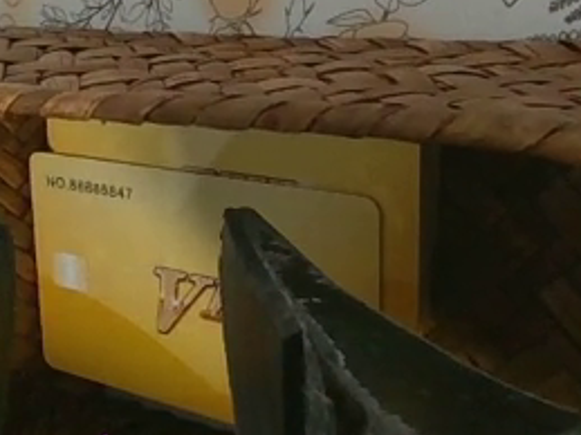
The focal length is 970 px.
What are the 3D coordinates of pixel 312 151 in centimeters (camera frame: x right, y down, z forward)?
(0.3, -1.2, 18.2)

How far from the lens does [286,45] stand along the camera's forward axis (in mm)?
196

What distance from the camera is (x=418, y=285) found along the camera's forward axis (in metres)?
0.18

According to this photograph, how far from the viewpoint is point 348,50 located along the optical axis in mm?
182

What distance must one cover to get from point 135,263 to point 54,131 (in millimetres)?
35

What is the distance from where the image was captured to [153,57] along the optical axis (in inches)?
7.14

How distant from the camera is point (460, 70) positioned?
0.16 meters

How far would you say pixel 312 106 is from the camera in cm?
13.0

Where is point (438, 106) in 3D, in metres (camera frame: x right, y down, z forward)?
(0.018, -0.014, 0.125)

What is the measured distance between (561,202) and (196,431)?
100 millimetres

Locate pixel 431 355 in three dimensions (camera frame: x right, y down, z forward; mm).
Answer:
(12, 12, 94)

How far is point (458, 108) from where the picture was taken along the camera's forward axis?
12.2cm

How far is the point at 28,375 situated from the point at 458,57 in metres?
0.13

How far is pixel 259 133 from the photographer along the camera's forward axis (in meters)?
0.19

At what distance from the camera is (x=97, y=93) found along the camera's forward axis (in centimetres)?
14.5

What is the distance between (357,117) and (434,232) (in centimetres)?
7.3

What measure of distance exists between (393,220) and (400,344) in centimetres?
8.5
